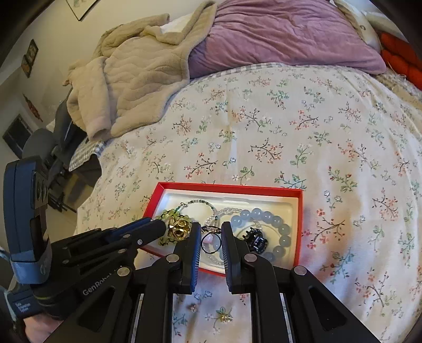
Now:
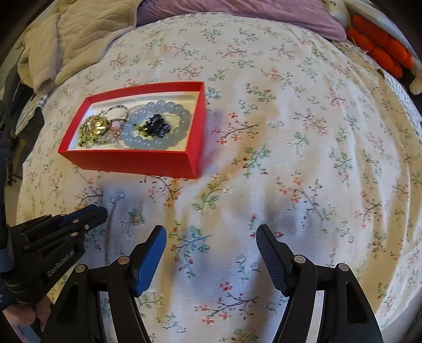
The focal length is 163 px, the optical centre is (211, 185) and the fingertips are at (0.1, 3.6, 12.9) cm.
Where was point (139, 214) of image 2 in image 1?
[227, 313]
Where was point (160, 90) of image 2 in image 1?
[252, 192]
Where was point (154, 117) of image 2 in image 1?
[252, 233]
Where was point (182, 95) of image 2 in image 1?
[278, 201]
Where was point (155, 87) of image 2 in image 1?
[245, 189]
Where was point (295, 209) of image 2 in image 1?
[364, 303]
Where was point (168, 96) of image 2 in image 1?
[262, 201]
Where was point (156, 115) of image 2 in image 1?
[254, 230]
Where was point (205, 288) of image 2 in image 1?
out of view
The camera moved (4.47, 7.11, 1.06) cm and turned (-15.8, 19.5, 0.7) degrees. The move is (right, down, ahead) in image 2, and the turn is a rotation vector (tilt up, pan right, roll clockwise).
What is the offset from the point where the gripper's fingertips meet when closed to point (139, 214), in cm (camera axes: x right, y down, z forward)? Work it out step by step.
Same point in image 1: (227, 313)
Lens distortion: too large to triangulate
Depth by eye ≈ 16.5 cm
Right of the camera ≈ -8.0 cm
Down from the camera ≈ 3.2 cm
Offset = (right, down, depth) − fingertips = (-8.0, 3.2, 16.5) − (0.1, 3.6, 12.9) = (-8.1, -0.4, 3.6) cm
If I closed now, would that point be between the fingertips? no
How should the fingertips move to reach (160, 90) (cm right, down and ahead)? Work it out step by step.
Same point in image 1: (252, 192)
Lens distortion: too large to triangulate
Depth by eye ≈ 16.0 cm
Right of the camera ≈ -6.0 cm
Down from the camera ≈ -11.1 cm
Offset = (right, down, depth) − fingertips = (-6.0, -11.1, 16.0) − (0.1, 3.6, 12.9) = (-6.1, -14.7, 3.1) cm
If I closed now, would that point be between the fingertips? no
